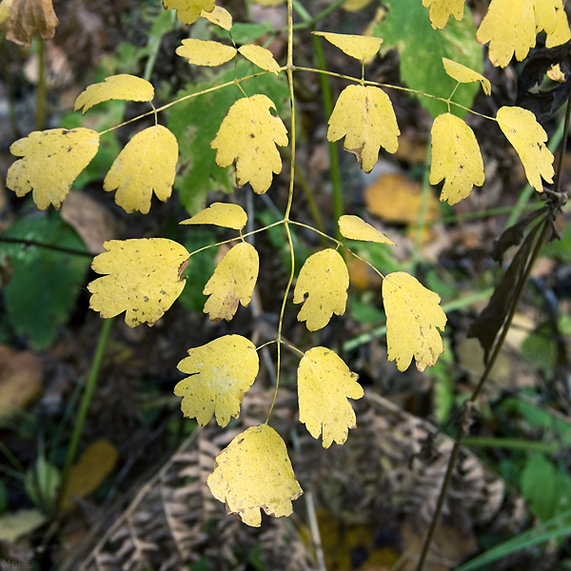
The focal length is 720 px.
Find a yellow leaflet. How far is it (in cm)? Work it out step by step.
Pixel: (326, 395)
Opposite edges: (320, 347), (330, 444)
Span in pixels = sqrt((330 - 320)**2 + (444 - 347)**2) = 98 px
Physical span ~ 2.5 cm
Distance = focal length * physical span / span in pixels = 720 * 2.5 / 98 = 18.4 cm
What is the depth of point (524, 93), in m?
0.221
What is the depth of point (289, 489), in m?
0.184
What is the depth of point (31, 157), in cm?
19.0
